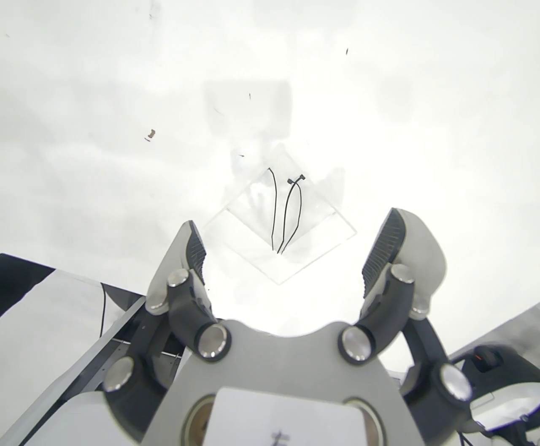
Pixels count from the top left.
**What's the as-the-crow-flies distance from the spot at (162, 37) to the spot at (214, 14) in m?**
About 0.040 meters

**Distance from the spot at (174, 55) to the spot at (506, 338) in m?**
About 2.570 meters

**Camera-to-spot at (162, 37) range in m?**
About 0.130 meters

